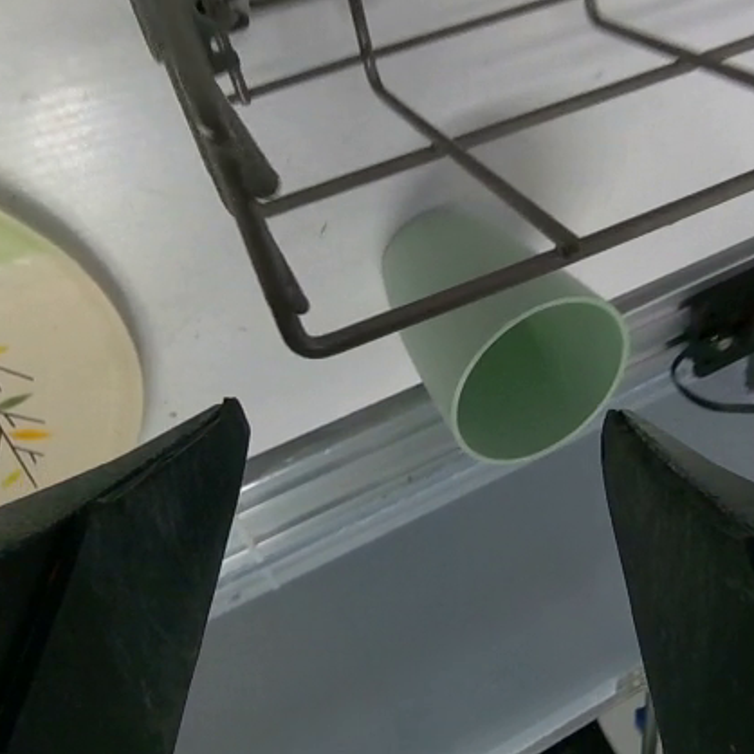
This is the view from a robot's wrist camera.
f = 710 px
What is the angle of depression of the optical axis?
~48 deg

